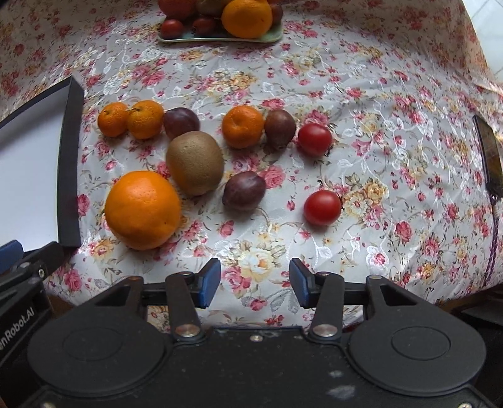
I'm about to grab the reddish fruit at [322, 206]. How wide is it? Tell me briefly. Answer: The reddish fruit at [322, 206] is approximately 3.4 centimetres in width.
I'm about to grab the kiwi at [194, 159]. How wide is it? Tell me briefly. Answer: The kiwi at [194, 159] is approximately 4.7 centimetres in width.
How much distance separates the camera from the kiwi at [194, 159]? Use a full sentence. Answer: Relative to the camera, the kiwi at [194, 159] sits at a depth of 18.2 centimetres.
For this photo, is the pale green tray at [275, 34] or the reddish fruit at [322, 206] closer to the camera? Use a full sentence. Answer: Looking at the pale green tray at [275, 34] and the reddish fruit at [322, 206], the camera sits closer to the reddish fruit.
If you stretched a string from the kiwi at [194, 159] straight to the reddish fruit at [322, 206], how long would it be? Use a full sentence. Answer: Going straight from the kiwi at [194, 159] to the reddish fruit at [322, 206] covers 11.5 centimetres.
